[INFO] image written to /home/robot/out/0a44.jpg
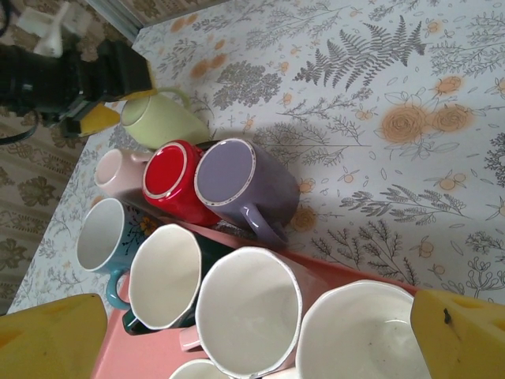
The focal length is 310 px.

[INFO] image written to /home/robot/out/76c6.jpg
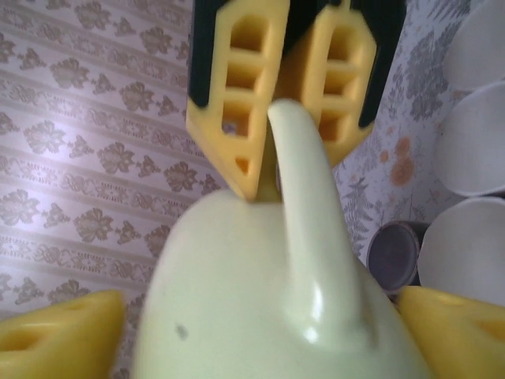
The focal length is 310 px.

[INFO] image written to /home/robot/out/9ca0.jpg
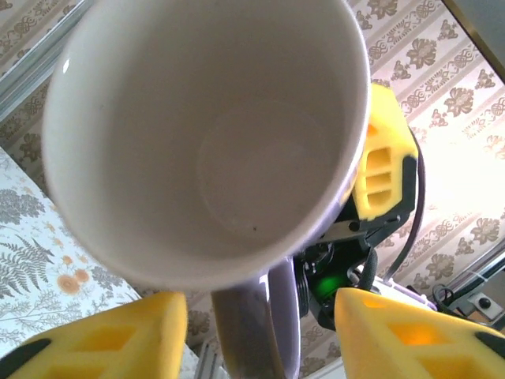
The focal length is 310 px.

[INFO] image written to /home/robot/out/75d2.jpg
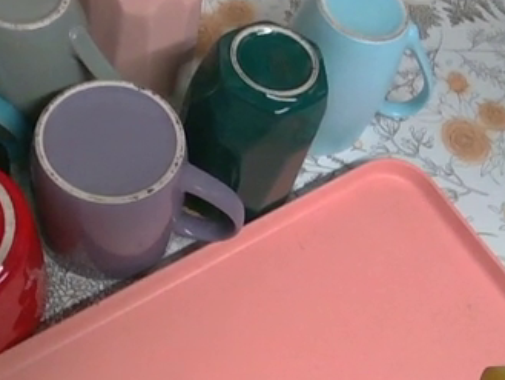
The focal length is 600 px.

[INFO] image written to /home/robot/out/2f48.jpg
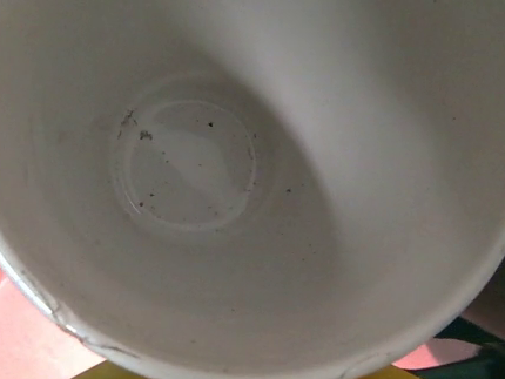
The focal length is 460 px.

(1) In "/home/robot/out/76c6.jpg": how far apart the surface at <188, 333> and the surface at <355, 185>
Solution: 52.7 centimetres
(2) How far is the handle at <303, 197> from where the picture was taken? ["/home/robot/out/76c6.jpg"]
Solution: 6.7 centimetres
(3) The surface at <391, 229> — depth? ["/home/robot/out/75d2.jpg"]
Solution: 40.4 centimetres
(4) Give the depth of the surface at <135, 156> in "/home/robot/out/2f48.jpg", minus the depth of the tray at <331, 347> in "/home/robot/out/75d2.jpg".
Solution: -23.3 centimetres
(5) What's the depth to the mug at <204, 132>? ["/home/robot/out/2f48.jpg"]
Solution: 12.7 centimetres
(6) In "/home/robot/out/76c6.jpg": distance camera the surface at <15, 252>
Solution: 56.0 centimetres
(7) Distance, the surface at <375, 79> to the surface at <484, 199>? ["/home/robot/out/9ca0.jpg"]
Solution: 38.8 centimetres
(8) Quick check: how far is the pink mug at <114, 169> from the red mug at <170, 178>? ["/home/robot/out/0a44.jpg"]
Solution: 8.3 centimetres
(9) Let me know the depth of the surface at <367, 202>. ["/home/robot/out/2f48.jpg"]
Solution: 9.3 centimetres
